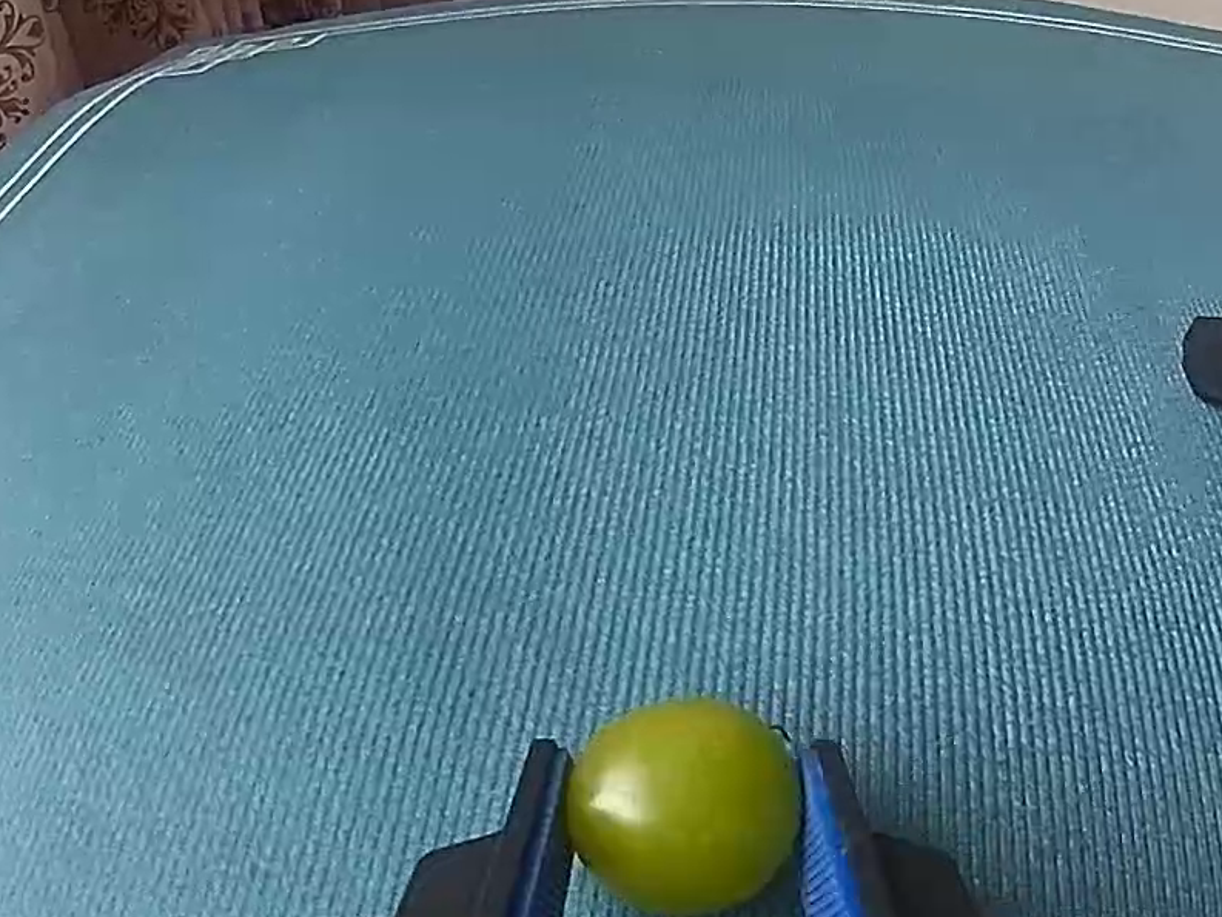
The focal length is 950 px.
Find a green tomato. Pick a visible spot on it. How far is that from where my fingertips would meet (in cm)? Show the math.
Where the fingertips would meet: pixel (673, 782), depth: about 13.1 cm
Green tomato: pixel (683, 792), depth: about 10.8 cm
Forward = object depth - fingertip depth = 10.8 - 13.1 = -2.3 cm
Right of the fingertips: about 0.1 cm
Down from the fingertips: about -0.5 cm
Straight-line distance = sqrt(forward^2 + right^2 + down^2) = sqrt((-2.3)^2 + 0.1^2 + (-0.5)^2) = 2.4 cm
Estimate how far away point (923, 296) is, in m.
0.223
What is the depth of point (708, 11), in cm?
38.1
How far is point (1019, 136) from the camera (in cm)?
28.9
